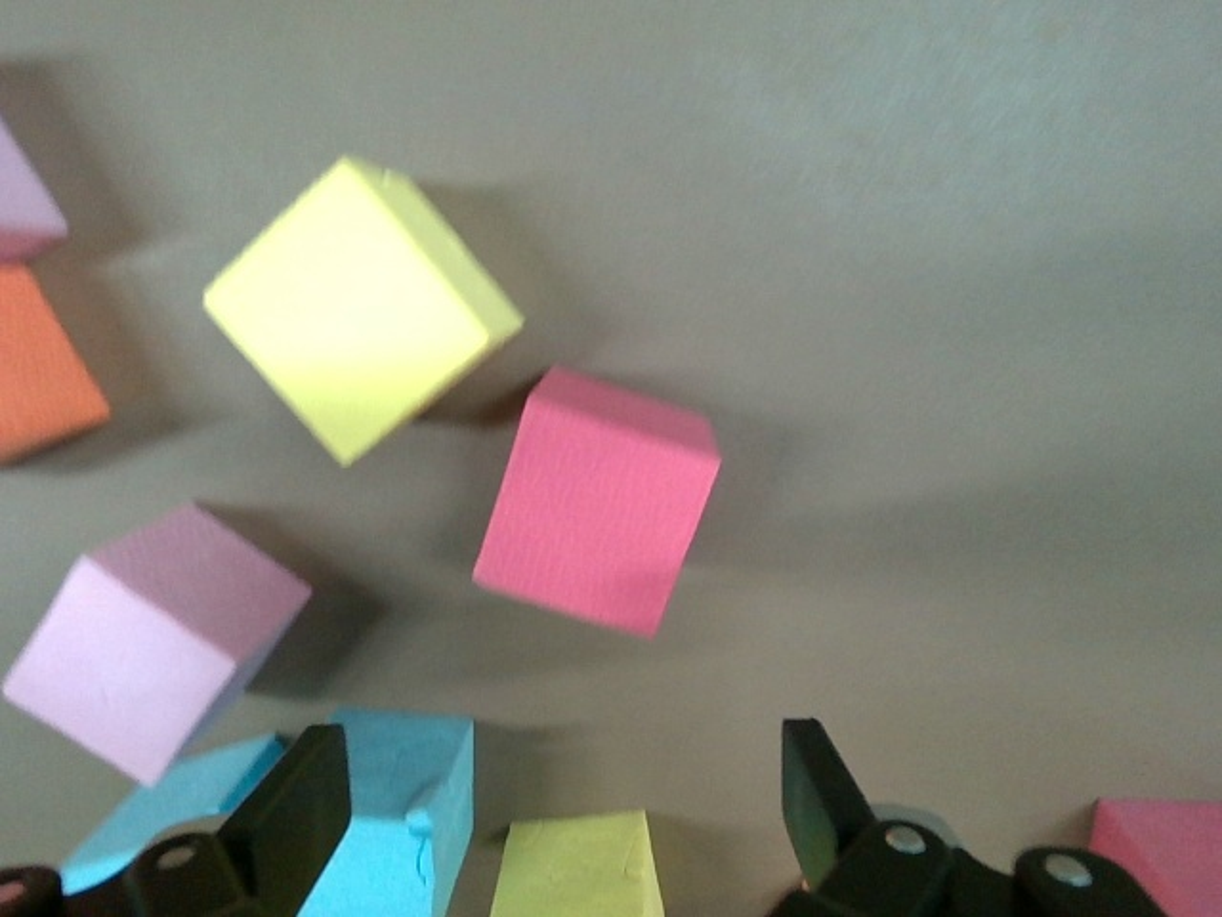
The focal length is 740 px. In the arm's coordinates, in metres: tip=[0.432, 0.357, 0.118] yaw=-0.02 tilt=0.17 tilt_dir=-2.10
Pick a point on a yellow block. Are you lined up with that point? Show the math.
Yellow block: pixel (358, 304)
Spot straight below the gripper: (594, 602)
Error right in the picture ≈ -0.065 m
Error up in the picture ≈ 0.090 m
Picture right, in the arm's axes = (cos(yaw), sin(yaw)) = (cos(-0.02), sin(-0.02)) = (1.000, -0.020)
Picture up, in the arm's axes = (-sin(yaw), cos(yaw)) = (0.020, 1.000)
Move = error right × picture right + error up × picture up = -0.065 × (1.000, -0.020) + 0.090 × (0.020, 1.000) = (-0.063, 0.091) m
New position = tip + move = (0.432, 0.357) + (-0.063, 0.091) = (0.369, 0.448) m
Length of the move = √((-0.063)² + 0.091²) = 0.111 m
Lined up (within 0.02 m)? 0.111 ≥ 0.02, so no
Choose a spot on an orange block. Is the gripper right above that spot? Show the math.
Orange block: pixel (52, 402)
Spot straight below the gripper: (594, 602)
Error right in the picture ≈ -0.193 m
Error up in the picture ≈ 0.056 m
Picture right, in the arm's axes = (cos(yaw), sin(yaw)) = (cos(-0.02), sin(-0.02)) = (1.000, -0.020)
Picture up, in the arm's axes = (-sin(yaw), cos(yaw)) = (0.020, 1.000)
Move = error right × picture right + error up × picture up = -0.193 × (1.000, -0.020) + 0.056 × (0.020, 1.000) = (-0.192, 0.060) m
New position = tip + move = (0.432, 0.357) + (-0.192, 0.060) = (0.240, 0.417) m
Length of the move = √((-0.192)² + 0.060²) = 0.201 m
Lined up (within 0.02 m)? 0.201 ≥ 0.02, so no
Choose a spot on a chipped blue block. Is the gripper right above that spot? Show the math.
Chipped blue block: pixel (205, 784)
Spot straight below the gripper: (594, 602)
Error right in the picture ≈ -0.162 m
Error up in the picture ≈ -0.099 m
Picture right, in the arm's axes = (cos(yaw), sin(yaw)) = (cos(-0.02), sin(-0.02)) = (1.000, -0.020)
Picture up, in the arm's axes = (-sin(yaw), cos(yaw)) = (0.020, 1.000)
Move = error right × picture right + error up × picture up = -0.162 × (1.000, -0.020) + (-0.099) × (0.020, 1.000) = (-0.164, -0.096) m
New position = tip + move = (0.432, 0.357) + (-0.164, -0.096) = (0.268, 0.261) m
Length of the move = √((-0.164)² + (-0.096)²) = 0.190 m
Lined up (within 0.02 m)? 0.190 ≥ 0.02, so no
